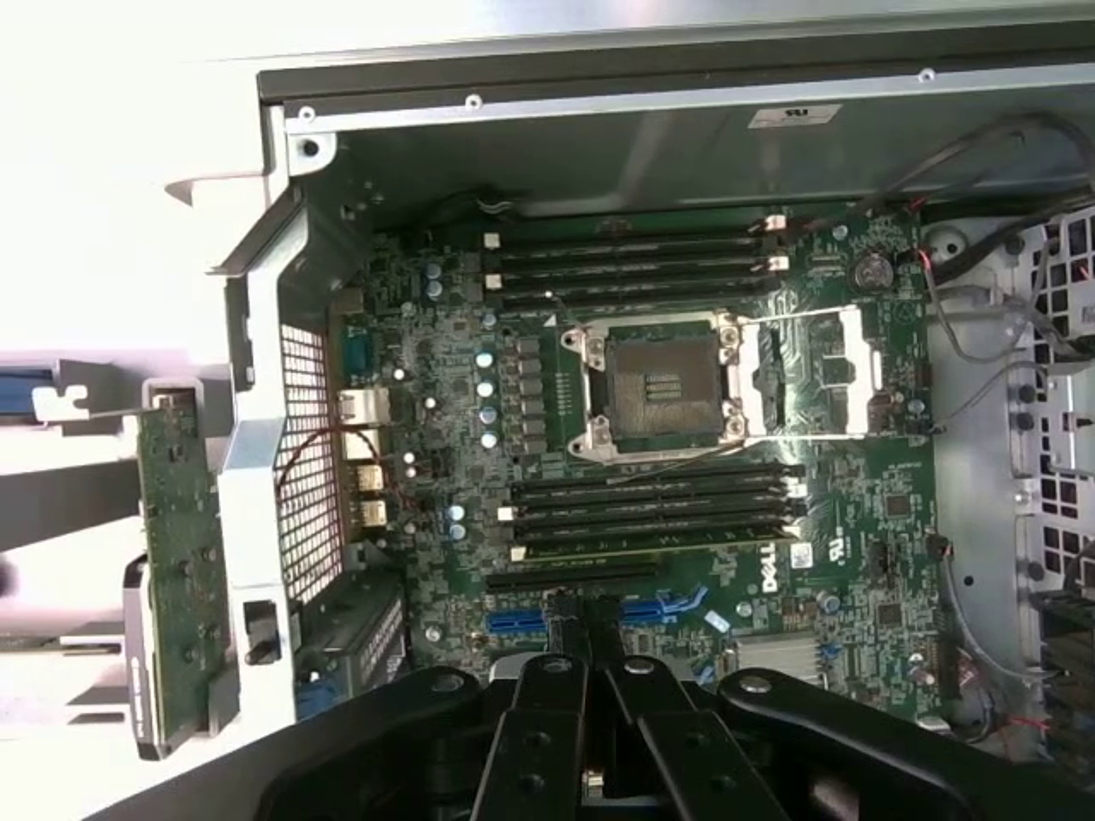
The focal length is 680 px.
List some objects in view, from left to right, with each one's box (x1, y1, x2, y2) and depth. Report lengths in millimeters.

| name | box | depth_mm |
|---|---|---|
| green circuit board | [137, 397, 231, 746] | 315 |
| green circuit board | [335, 209, 946, 718] | 353 |
| metal CPU socket | [606, 332, 725, 440] | 350 |

